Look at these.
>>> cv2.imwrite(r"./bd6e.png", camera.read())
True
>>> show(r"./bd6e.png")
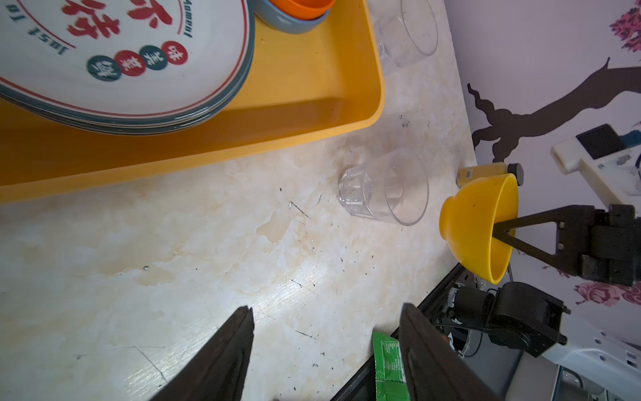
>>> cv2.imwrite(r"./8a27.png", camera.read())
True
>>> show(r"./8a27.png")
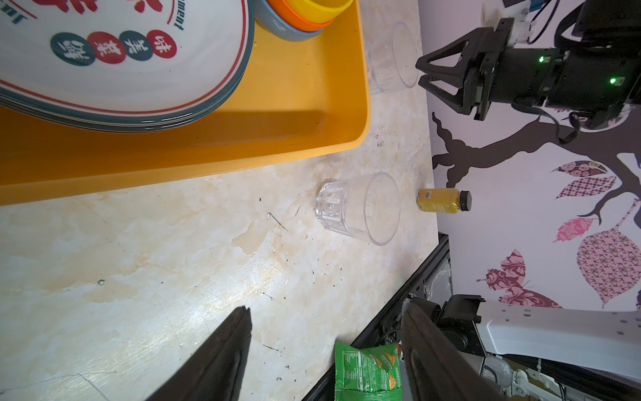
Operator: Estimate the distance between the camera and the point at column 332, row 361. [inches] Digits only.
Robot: 13.2
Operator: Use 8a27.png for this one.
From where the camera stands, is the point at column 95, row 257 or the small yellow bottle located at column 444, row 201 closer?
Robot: point at column 95, row 257
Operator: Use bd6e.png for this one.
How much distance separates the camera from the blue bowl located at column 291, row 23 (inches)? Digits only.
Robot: 9.5
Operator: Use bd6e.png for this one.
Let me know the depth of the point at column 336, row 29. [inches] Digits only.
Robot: 11.7
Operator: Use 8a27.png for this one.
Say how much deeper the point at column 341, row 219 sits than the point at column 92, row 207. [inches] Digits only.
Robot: 4.5
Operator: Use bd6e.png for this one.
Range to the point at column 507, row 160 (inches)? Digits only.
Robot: 22.8
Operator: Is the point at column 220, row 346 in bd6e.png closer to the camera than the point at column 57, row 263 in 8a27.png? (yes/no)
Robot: yes
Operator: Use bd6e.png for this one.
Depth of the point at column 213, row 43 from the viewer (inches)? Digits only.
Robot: 7.8
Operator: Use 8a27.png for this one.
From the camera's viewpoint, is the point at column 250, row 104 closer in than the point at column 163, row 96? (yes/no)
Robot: no
